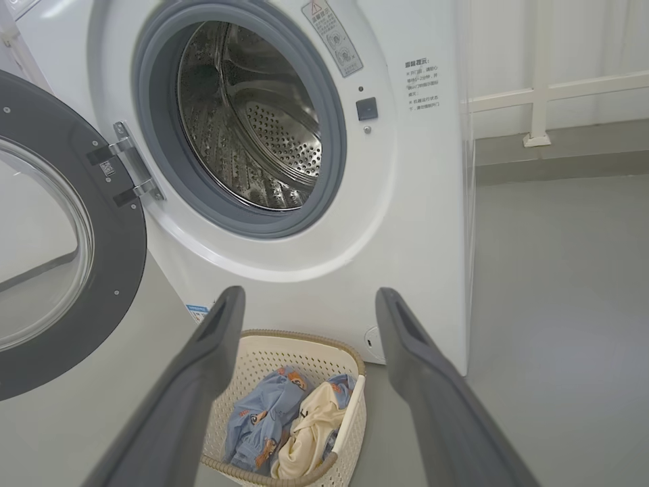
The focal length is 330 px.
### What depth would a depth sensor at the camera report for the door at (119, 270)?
536 millimetres.

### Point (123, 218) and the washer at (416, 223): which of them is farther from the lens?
Point (123, 218).

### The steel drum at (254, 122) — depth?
832 millimetres.

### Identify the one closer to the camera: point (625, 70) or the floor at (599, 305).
The floor at (599, 305).

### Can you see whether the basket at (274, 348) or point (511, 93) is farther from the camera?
Point (511, 93).

